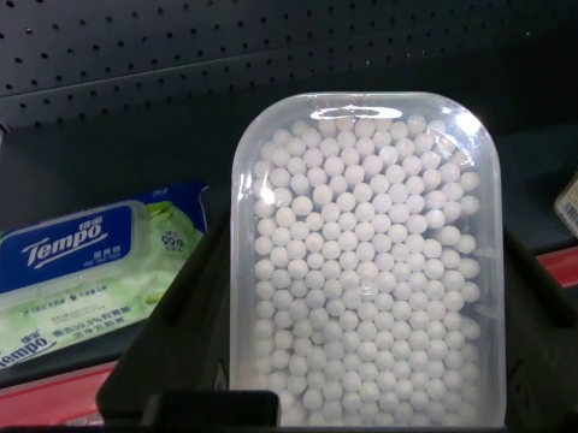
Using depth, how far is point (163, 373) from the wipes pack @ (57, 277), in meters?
0.241
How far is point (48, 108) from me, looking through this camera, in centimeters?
46.7
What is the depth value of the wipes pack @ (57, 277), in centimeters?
28.3
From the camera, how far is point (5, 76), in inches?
17.1
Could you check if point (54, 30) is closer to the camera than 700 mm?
Yes.
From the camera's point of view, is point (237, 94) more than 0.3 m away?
Yes.
